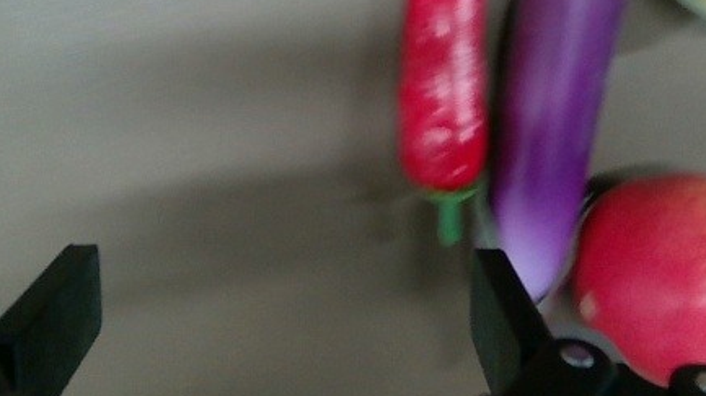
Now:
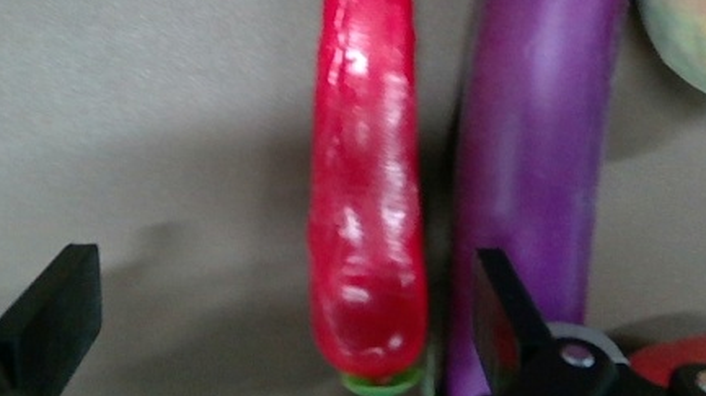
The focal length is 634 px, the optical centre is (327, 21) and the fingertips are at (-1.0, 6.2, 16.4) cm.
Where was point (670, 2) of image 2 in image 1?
out of view
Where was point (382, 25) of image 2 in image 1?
out of view
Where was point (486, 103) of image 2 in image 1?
[535, 8]
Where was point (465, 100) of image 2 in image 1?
[518, 4]
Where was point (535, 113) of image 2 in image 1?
[572, 17]
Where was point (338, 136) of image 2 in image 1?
[426, 27]
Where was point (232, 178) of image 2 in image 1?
[339, 53]
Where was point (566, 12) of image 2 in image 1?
out of view
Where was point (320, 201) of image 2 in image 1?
[411, 72]
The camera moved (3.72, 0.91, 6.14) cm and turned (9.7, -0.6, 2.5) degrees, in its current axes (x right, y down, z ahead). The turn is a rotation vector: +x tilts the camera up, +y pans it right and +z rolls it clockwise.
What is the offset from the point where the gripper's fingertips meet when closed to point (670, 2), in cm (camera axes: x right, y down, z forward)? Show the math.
In image 1: out of view, so can't triangulate
Depth by eye ≈ 15.5 cm
Right of the camera = (x - centre x) × depth / focal length = (670 - 327) × 15.5 / 634 = 8.4 cm
Down from the camera = (y - centre y) × depth / focal length = (2 - 21) × 15.5 / 634 = -0.5 cm
Offset = (right, down, depth) - fingertips = (8.4, -0.5, 15.5) - (-1.0, 6.2, 16.4) = (9.4, -6.7, -0.9) cm
If I closed now, would that point be between the fingertips? no
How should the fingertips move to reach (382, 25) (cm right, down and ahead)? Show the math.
In image 1: out of view, so can't triangulate
Depth by eye ≈ 16.6 cm
Right of the camera = (x - centre x) × depth / focal length = (382 - 327) × 16.6 / 634 = 1.4 cm
Down from the camera = (y - centre y) × depth / focal length = (25 - 21) × 16.6 / 634 = 0.1 cm
Offset = (right, down, depth) - fingertips = (1.4, 0.1, 16.6) - (-1.0, 6.2, 16.4) = (2.4, -6.1, 0.2) cm
If I closed now, would that point be between the fingertips? no
